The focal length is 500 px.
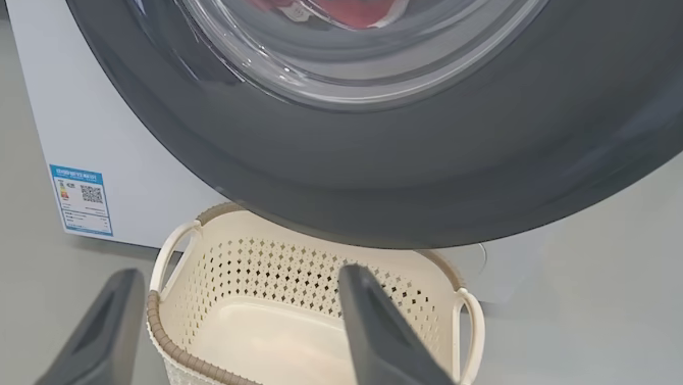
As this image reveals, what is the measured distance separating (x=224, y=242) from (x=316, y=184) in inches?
5.77

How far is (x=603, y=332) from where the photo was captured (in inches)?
28.30

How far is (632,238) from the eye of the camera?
2.951ft

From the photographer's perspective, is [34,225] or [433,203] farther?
[34,225]

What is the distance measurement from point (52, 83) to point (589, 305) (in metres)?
0.739

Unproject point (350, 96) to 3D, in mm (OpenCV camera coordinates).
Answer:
(6, -83, 454)

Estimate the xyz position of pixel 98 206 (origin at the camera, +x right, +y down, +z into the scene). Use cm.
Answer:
(-29.3, 1.6, 56.7)

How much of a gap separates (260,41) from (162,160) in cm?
16.9

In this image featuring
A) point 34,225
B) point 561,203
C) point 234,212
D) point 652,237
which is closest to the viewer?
point 561,203

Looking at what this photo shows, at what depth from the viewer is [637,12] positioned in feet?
1.275

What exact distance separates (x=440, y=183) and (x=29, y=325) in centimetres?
47.1

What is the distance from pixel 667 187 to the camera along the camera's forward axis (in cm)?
105.1

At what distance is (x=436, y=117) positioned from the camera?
43.7 centimetres

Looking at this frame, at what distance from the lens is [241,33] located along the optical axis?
45.4 cm

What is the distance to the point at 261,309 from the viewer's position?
600 mm

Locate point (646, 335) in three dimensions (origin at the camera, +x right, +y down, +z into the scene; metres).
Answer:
(0.398, 0.191, 0.733)

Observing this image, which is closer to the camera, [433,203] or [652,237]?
[433,203]

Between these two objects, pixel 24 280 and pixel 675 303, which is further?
pixel 675 303

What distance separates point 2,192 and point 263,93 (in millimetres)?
495

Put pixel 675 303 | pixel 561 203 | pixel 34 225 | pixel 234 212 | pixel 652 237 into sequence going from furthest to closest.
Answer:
1. pixel 652 237
2. pixel 675 303
3. pixel 34 225
4. pixel 234 212
5. pixel 561 203

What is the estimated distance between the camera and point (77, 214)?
577 millimetres

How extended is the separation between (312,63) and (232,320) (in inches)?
12.11

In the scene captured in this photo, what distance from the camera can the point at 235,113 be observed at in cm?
44.2
